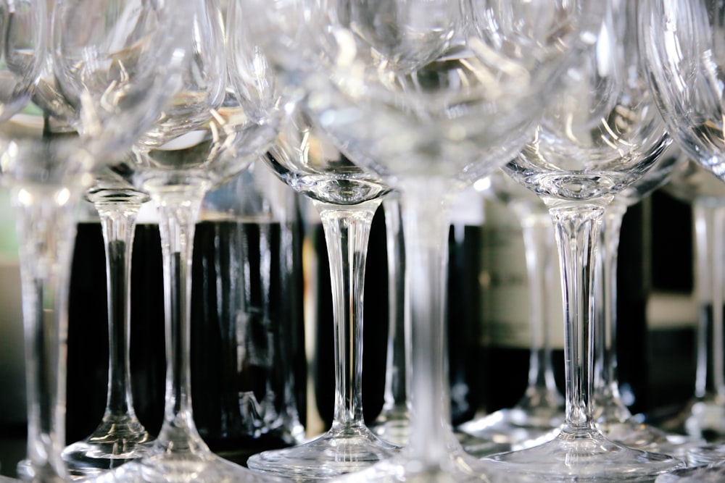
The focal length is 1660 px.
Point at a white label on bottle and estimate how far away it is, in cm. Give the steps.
Location: (512, 284)
Edges: (494, 201), (525, 347)
Apparent size = √((525 − 494)² + (347 − 201)²) = 149 px
True size ≈ 8.1 cm
Distance from the camera = focal length × true size / apparent size = 1660 × 8.1 / 149 = 90.2 cm
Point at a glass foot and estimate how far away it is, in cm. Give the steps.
Location: (325, 455)
Edges: (249, 467), (399, 447)
Apparent size = √((399 − 249)² + (467 − 447)²) = 151 px
True size ≈ 5.9 cm
Distance from the camera = focal length × true size / apparent size = 1660 × 5.9 / 151 = 64.9 cm
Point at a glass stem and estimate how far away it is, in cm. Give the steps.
Location: (427, 314)
Edges: (425, 177), (431, 464)
Apparent size = √((431 − 425)² + (464 − 177)²) = 287 px
True size ≈ 9.7 cm
Distance from the camera = focal length × true size / apparent size = 1660 × 9.7 / 287 = 56.1 cm
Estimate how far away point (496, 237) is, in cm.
90.9
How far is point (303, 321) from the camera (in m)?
0.760
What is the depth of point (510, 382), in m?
0.916
